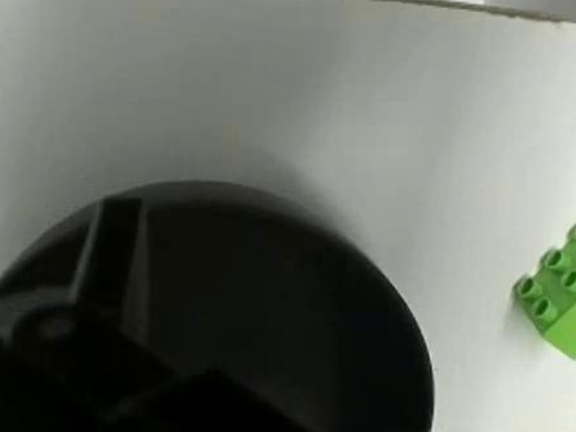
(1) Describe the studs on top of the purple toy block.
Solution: The block is green, not purple.
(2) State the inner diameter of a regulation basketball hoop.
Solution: 18 inches (about 46 cm)
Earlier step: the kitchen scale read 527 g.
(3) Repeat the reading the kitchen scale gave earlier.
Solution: 527 g
(4) How far away from the viewer does the bowl at pixel (x=299, y=295) sit? Answer in cm. A rough figure will do. Use a full sentence.
Solution: In this image, the depth of the bowl at pixel (x=299, y=295) is roughly 35cm.
(5) Measure how much further back the surface at (x=483, y=309) is relative to the surface at (x=278, y=58). Answer in cm. A rough figure will do. Use a full sentence.
Solution: The depth of the surface at (x=483, y=309) minus the depth of the surface at (x=278, y=58) comes out to 8cm.
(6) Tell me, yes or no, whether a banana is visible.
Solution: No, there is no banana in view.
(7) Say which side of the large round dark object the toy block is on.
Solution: Its right side
(8) how far between the bowl at pixel (x=299, y=295) and the surface at (x=438, y=132)
Answer in cm. A rough figure will do. Use a full sentence.
Solution: Going straight from the bowl at pixel (x=299, y=295) to the surface at (x=438, y=132) covers 9cm.
